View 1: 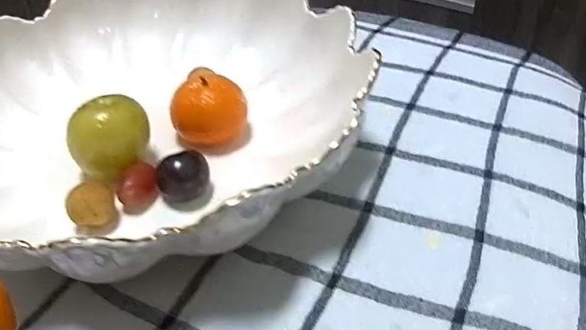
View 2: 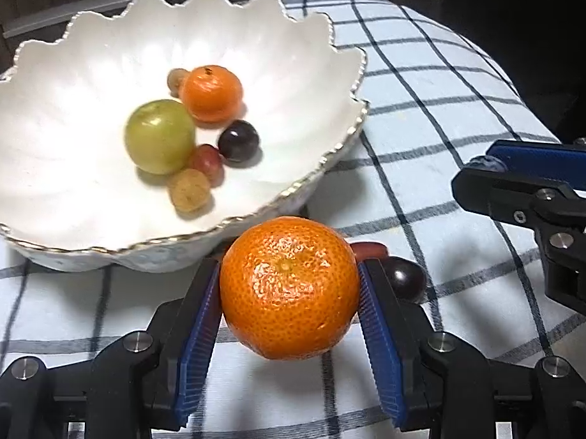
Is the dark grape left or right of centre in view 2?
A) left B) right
B
